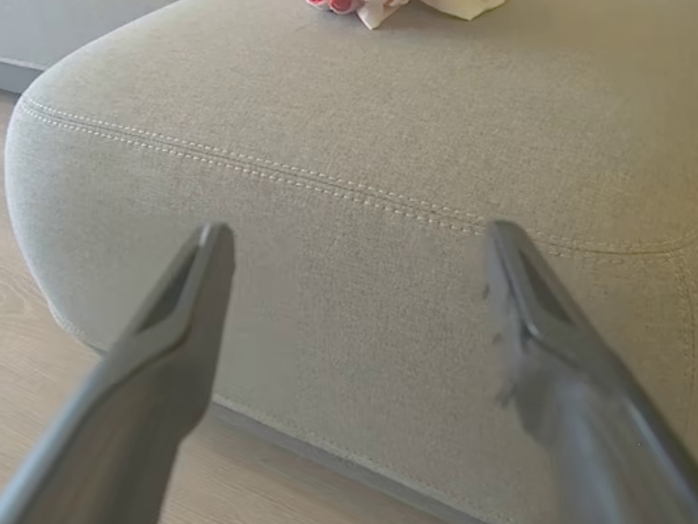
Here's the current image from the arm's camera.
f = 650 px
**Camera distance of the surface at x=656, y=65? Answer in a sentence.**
The z-distance from the camera to the surface at x=656, y=65 is 43.7 cm.

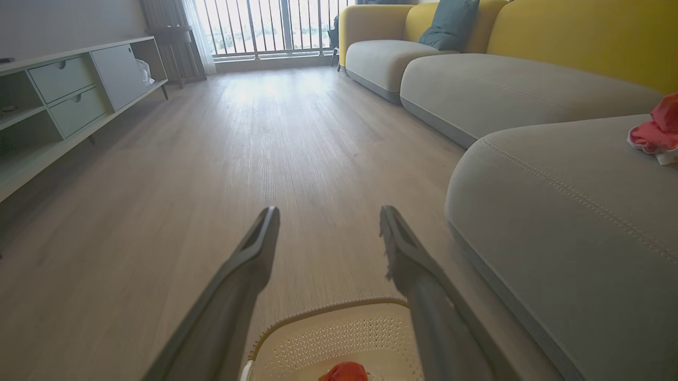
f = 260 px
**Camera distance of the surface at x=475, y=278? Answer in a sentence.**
The z-distance from the camera to the surface at x=475, y=278 is 66.0 cm.

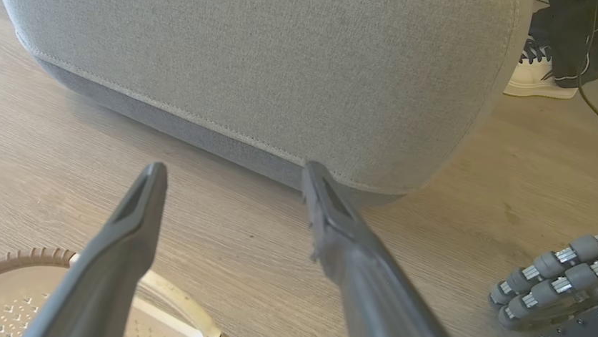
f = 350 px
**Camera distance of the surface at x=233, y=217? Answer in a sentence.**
The z-distance from the camera to the surface at x=233, y=217 is 46.7 cm.

